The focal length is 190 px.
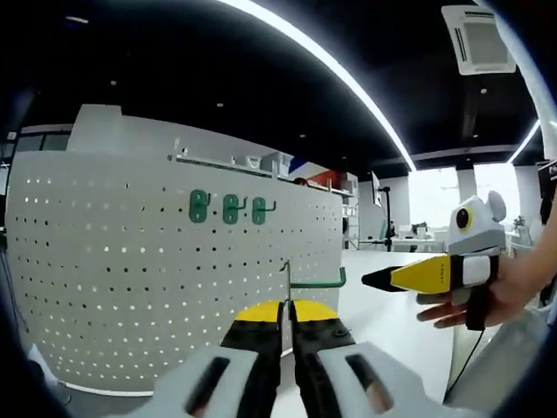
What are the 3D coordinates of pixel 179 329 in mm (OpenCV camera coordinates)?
(-143, 170, 198)

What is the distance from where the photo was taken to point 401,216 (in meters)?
4.554

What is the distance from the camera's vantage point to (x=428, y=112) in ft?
7.171

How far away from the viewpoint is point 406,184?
4.589 m

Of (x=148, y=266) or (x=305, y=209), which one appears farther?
(x=305, y=209)

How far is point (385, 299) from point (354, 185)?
481.2cm

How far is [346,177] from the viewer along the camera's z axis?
5.020 m

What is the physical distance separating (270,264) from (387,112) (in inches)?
131.63

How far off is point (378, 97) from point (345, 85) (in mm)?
934

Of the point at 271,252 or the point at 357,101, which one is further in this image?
the point at 357,101

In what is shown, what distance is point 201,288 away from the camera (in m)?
0.231

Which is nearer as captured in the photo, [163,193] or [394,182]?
[163,193]

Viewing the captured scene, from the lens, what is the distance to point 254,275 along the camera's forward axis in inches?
11.52

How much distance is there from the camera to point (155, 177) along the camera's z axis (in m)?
0.199

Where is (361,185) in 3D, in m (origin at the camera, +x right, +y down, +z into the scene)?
(2.499, -0.711, 5.294)

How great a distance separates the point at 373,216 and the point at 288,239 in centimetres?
521.0

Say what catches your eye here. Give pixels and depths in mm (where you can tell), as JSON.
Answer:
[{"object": "white pegboard", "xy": [131, 263], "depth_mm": 171}, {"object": "green hook", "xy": [314, 285]}]

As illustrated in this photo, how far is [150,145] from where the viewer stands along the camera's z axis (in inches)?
83.03
